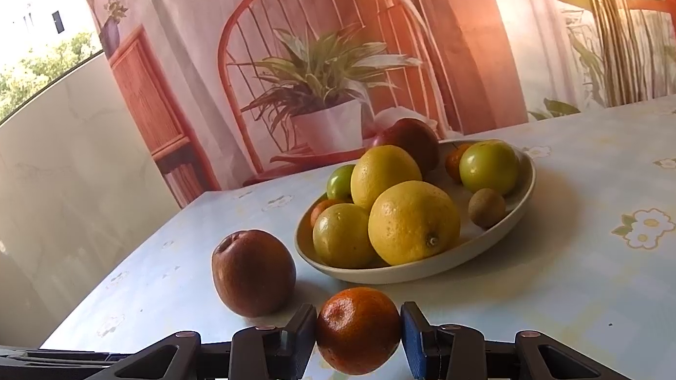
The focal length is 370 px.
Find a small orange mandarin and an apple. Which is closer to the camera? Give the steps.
Small orange mandarin: pixel (358, 331), depth: about 11.8 cm
Apple: pixel (253, 273), depth: about 23.2 cm
Compare the depths: 11.8 < 23.2
Closer: small orange mandarin
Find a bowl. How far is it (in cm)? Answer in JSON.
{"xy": [424, 270], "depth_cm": 20.4}
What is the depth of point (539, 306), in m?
0.169
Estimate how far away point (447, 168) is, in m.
0.315
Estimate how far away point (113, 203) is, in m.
0.926
